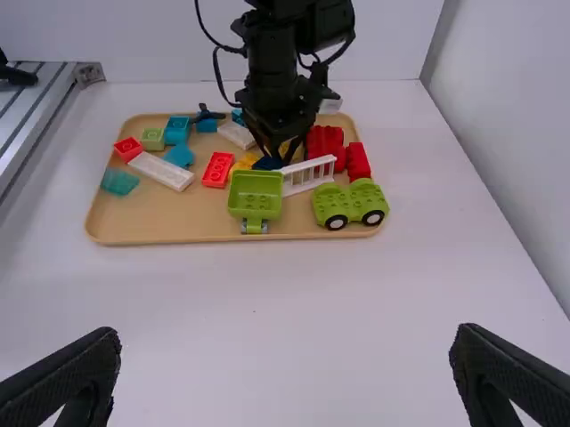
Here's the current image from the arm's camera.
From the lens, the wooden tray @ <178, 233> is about 437 millimetres away.
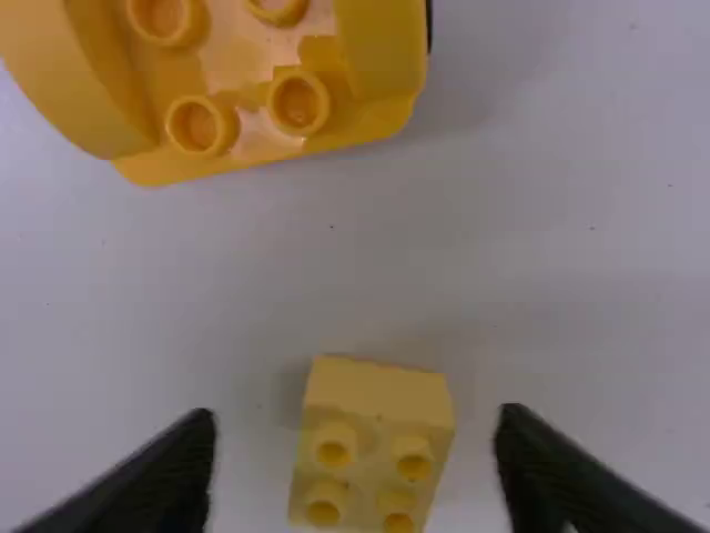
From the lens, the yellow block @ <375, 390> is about 95 millimetres away.
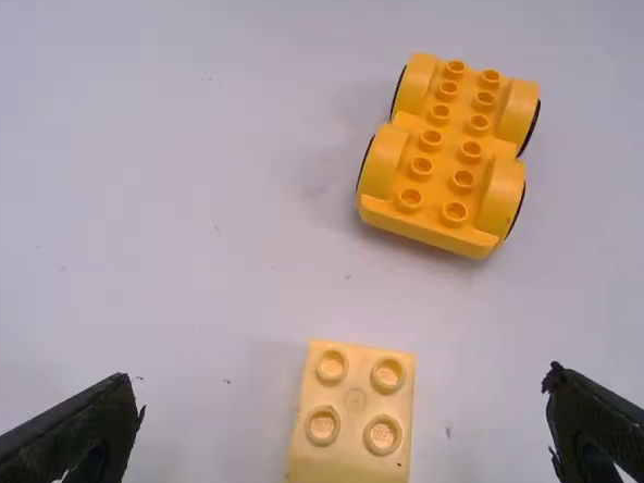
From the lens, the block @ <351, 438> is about 110 millimetres away.
